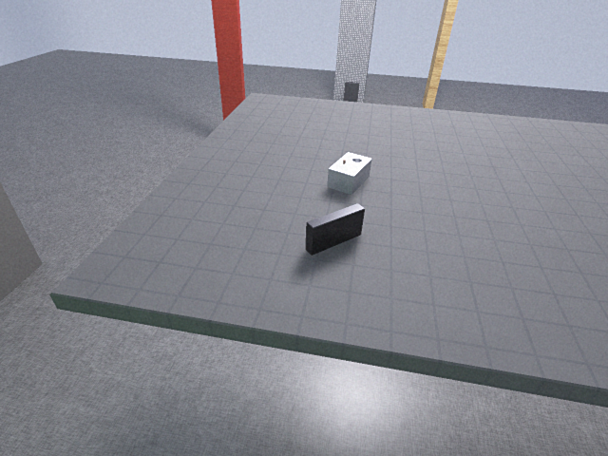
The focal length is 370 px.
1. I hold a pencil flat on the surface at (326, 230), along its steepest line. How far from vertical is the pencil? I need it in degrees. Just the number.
0
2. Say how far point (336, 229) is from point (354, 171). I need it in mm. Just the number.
167
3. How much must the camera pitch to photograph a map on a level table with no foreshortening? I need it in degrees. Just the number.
53
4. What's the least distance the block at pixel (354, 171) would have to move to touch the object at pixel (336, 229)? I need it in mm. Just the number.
103
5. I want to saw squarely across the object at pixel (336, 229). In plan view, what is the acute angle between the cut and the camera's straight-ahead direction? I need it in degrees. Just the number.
34
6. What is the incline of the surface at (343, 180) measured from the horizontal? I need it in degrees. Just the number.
90
